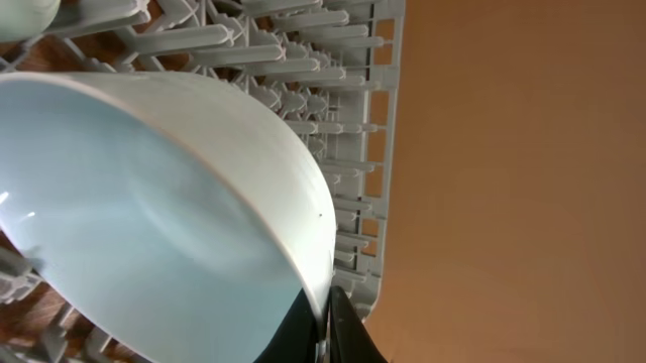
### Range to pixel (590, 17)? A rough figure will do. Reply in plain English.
It's about 42 centimetres away.

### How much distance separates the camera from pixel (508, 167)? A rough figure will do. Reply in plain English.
Roughly 48 centimetres.

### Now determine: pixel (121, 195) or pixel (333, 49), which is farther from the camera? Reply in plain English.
Pixel (333, 49) is farther.

